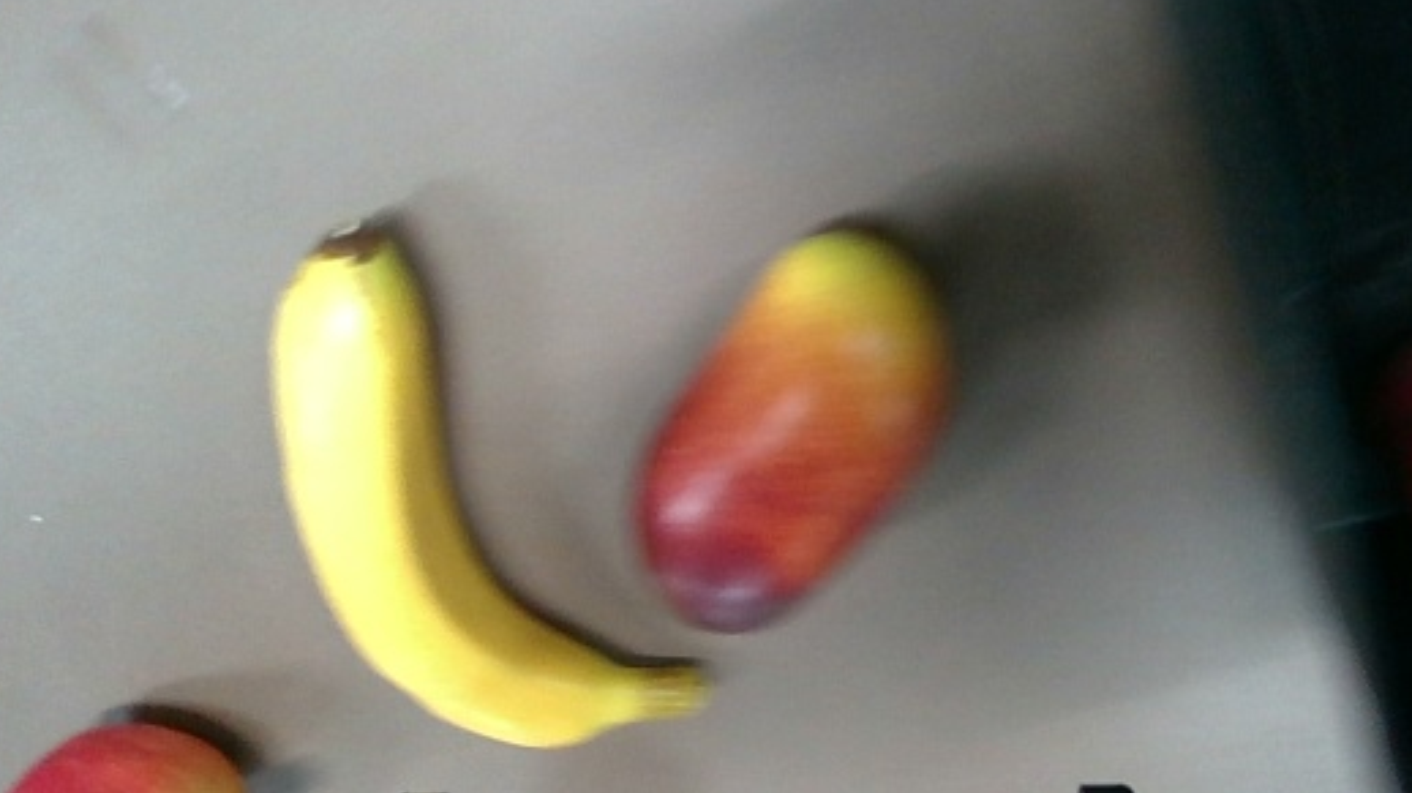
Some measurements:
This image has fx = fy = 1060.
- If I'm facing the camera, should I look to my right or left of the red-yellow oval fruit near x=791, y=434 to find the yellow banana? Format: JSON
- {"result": "right"}
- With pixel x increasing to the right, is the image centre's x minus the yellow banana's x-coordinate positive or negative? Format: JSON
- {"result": "positive"}
